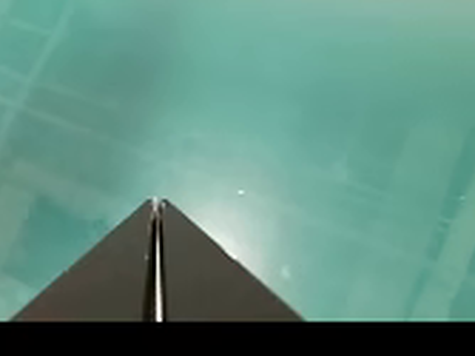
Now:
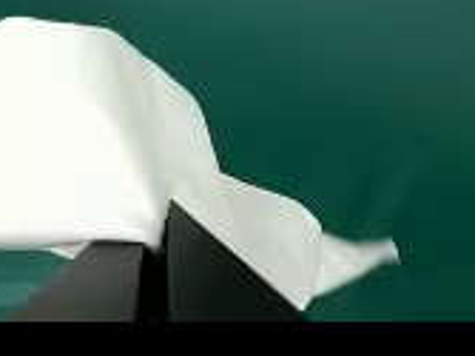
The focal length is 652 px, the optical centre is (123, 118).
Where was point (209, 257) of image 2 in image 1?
on the gripper
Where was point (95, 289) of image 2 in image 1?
on the gripper
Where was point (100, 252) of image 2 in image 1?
on the gripper
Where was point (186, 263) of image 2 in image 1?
on the gripper
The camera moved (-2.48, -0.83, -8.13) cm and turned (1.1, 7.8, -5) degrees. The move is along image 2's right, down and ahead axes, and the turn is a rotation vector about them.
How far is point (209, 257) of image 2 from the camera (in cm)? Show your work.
Match in image 1: it moves with the camera, so can't triangulate
Estimated depth ≈ 12.8 cm
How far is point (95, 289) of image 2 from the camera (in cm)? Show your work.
Match in image 1: it moves with the camera, so can't triangulate
Estimated depth ≈ 11.6 cm
